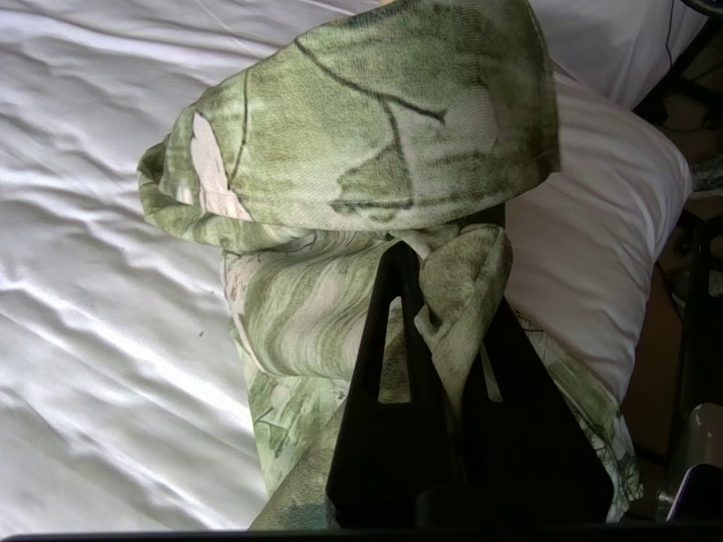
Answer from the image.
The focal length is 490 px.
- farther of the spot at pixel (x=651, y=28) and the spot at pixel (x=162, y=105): the spot at pixel (x=651, y=28)
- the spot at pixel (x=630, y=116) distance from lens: 0.575 m
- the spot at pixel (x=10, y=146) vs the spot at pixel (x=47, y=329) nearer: the spot at pixel (x=47, y=329)
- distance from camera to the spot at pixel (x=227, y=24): 0.543 m
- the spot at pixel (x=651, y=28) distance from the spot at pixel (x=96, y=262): 1.098 m
